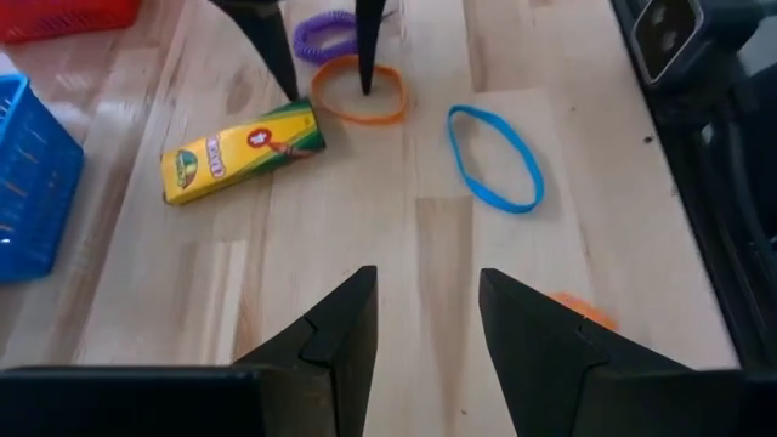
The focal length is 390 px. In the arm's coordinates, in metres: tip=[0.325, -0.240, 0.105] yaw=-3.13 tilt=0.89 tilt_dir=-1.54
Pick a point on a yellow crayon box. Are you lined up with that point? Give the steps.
Yellow crayon box: at (249, 149)
Going straight down, the gripper lands at: (420, 356)
Gap right in the image ~ -0.096 m
Gap up in the image ~ 0.115 m
Image right, in the arm's axes = (cos(yaw), sin(yaw)) = (cos(-3.13), sin(-3.13)) = (-1.000, -0.012)
Image up, in the arm's axes = (-sin(yaw), cos(yaw)) = (0.012, -1.000)
Move = gap right * image right + gap up * image up = -0.096 * (-1.000, -0.012) + 0.115 * (0.012, -1.000) = (0.097, -0.114) m
New position = tip + move = (0.325, -0.240) + (0.097, -0.114) = (0.422, -0.354) m
Length of the move = sqrt(0.097**2 + (-0.114)**2) = 0.150 m
Lined up (within 0.02 m)? 0.150 >= 0.02, so no
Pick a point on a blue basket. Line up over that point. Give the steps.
Blue basket: at (41, 153)
Going straight down, the gripper lands at: (420, 356)
Gap right in the image ~ -0.213 m
Gap up in the image ~ 0.109 m
Image right, in the arm's axes = (cos(yaw), sin(yaw)) = (cos(-3.13), sin(-3.13)) = (-1.000, -0.012)
Image up, in the arm's axes = (-sin(yaw), cos(yaw)) = (0.012, -1.000)
Move = gap right * image right + gap up * image up = -0.213 * (-1.000, -0.012) + 0.109 * (0.012, -1.000) = (0.214, -0.106) m
New position = tip + move = (0.325, -0.240) + (0.214, -0.106) = (0.539, -0.346) m
Length of the move = sqrt(0.214**2 + (-0.106)**2) = 0.239 m
Lined up already (within 0.02 m)? 0.239 >= 0.02, so no
